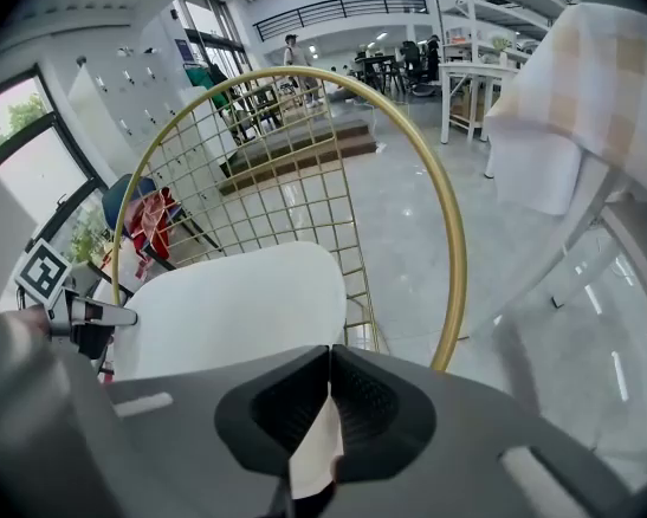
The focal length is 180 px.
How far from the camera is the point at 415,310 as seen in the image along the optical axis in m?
0.609

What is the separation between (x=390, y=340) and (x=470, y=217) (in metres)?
0.775

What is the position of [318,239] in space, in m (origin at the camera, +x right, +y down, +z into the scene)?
(-0.027, -0.110, 1.000)

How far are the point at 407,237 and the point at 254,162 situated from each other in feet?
6.400

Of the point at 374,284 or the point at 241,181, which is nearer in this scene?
the point at 374,284

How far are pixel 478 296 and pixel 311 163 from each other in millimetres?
1706

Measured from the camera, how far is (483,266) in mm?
610

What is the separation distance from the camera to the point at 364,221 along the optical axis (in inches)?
38.32

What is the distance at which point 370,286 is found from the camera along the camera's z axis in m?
0.726

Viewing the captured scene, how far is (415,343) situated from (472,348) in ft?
0.672

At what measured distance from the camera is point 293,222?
45.17 inches

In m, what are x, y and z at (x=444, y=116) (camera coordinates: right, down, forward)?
(1.085, -1.314, 1.185)

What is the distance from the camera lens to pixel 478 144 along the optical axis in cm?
121.9

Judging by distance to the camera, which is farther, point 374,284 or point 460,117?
point 460,117

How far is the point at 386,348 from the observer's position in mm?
566

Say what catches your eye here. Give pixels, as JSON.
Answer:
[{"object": "cushion", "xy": [232, 308]}]

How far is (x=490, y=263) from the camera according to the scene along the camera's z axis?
60.5 cm
